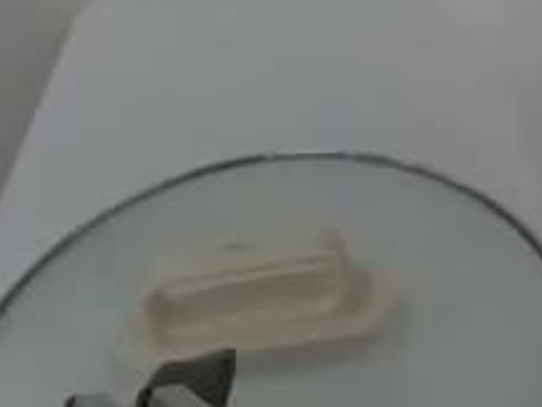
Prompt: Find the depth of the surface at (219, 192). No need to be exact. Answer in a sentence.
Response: The image puts the surface at (219, 192) at a depth of 0.45 m.

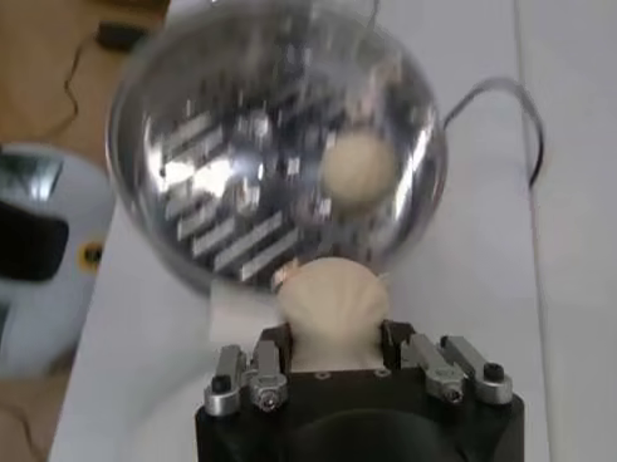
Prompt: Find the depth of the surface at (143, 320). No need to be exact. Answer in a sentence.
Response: The image puts the surface at (143, 320) at a depth of 0.50 m.

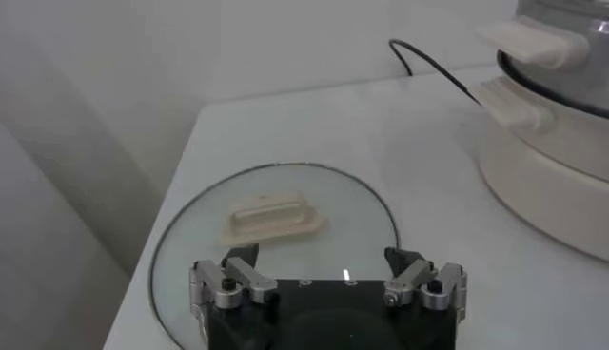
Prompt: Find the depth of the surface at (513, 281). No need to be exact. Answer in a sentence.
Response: The image puts the surface at (513, 281) at a depth of 0.28 m.

